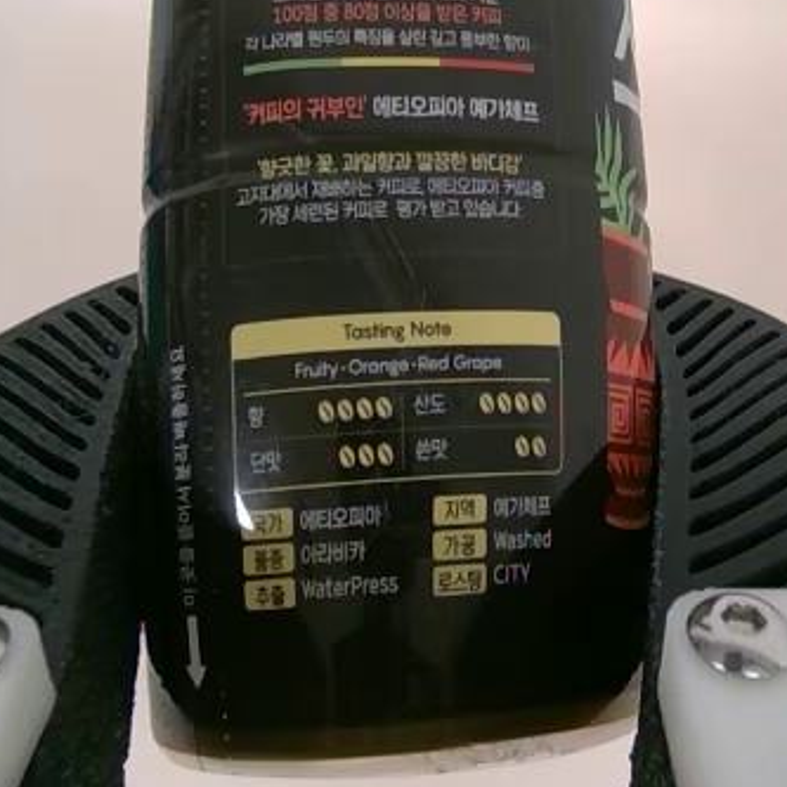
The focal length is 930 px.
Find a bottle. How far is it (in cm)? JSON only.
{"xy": [400, 367], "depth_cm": 8.6}
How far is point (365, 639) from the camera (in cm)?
8.4
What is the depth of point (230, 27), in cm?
9.1
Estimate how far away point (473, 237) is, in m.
0.089
